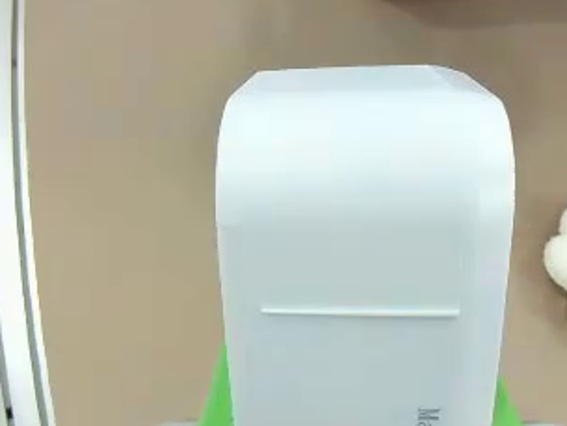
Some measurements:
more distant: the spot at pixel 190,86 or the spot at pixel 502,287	the spot at pixel 190,86
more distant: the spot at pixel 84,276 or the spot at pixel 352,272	the spot at pixel 84,276
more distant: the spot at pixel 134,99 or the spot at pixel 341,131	the spot at pixel 134,99
